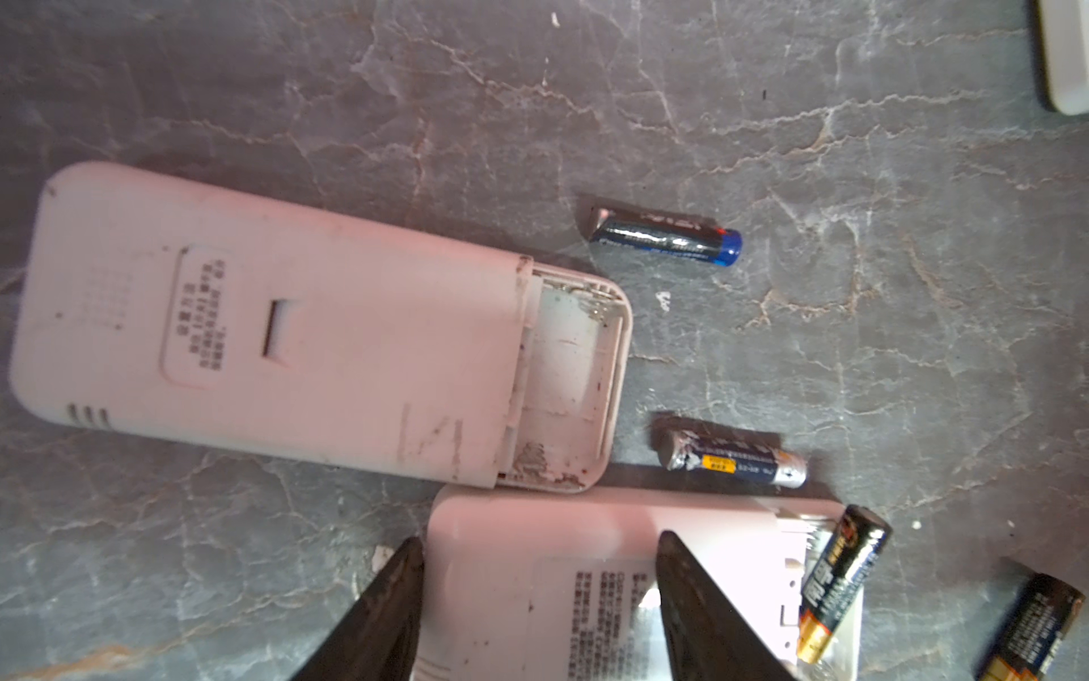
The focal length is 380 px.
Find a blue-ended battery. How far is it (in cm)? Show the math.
Pixel: (665, 239)
Edge pixels: (594, 221), (740, 249)
Size in pixels = √((740 - 594)² + (249 - 221)²) = 149 px
Actual size ≈ 4.2 cm
Distance = focal length · actual size / size in pixels = 380 · 4.2 / 149 = 10.7 cm
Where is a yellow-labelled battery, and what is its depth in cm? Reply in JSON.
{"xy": [731, 464], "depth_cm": 10.7}
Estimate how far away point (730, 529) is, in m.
0.100
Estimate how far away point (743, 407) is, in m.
0.117
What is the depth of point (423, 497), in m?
0.105
